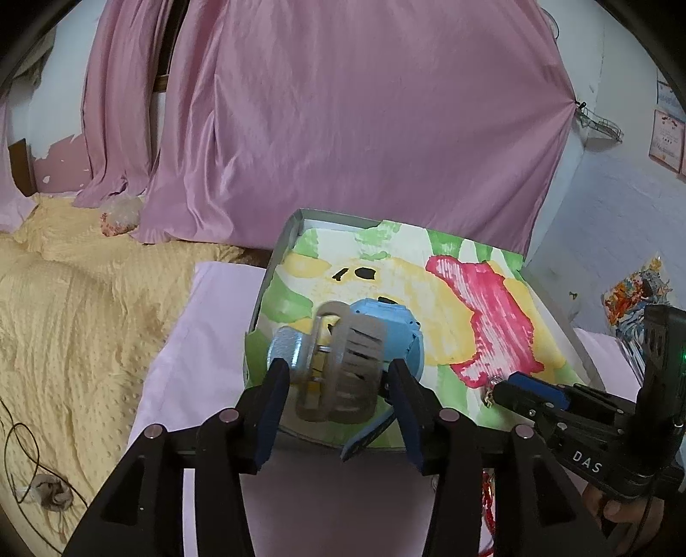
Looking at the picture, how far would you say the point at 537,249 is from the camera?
3.745 ft

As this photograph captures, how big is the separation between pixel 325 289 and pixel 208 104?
0.789 m

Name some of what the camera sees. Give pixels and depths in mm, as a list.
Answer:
- grey clasp (343, 377): 109 mm

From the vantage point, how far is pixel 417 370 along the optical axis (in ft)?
0.484

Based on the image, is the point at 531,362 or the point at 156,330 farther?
the point at 156,330

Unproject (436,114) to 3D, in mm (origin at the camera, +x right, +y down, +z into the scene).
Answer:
(334, -636, 699)

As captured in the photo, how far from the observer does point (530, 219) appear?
94.3 centimetres

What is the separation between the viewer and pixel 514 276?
327mm

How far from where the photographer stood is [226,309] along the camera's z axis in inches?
7.78

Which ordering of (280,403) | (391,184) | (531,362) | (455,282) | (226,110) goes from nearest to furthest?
1. (280,403)
2. (531,362)
3. (455,282)
4. (226,110)
5. (391,184)

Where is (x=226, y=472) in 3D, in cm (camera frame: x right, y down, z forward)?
(-2.7, 4.2, 4.9)

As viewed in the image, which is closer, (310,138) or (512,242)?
(310,138)

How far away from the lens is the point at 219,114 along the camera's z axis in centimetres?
59.4

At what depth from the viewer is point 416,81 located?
62.6cm

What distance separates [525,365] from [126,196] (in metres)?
1.366

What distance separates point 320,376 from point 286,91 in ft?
2.802

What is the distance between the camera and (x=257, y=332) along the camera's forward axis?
0.472ft

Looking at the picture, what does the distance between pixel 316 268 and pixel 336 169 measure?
67.3cm
